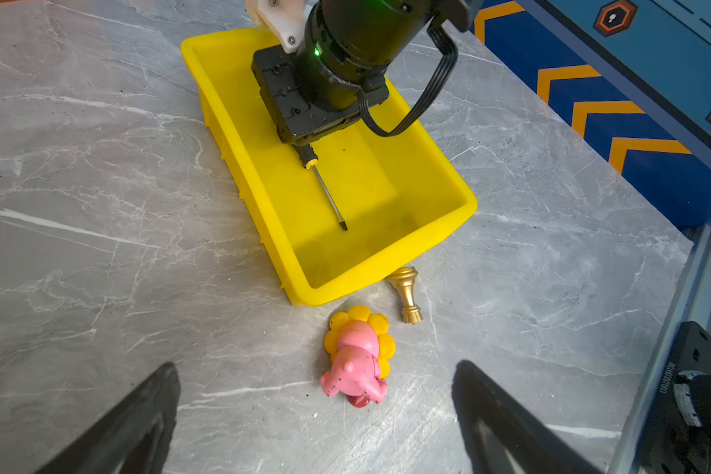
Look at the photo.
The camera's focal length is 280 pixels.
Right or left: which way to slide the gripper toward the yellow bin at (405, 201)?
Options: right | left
right
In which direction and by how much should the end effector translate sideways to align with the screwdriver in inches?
left: 0.4 inches
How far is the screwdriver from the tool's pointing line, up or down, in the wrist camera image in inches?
up: 0.3 inches
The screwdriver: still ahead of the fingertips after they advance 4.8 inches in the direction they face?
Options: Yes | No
Yes
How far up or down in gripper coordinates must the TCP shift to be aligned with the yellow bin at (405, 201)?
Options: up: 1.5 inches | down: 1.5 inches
down: 1.5 inches
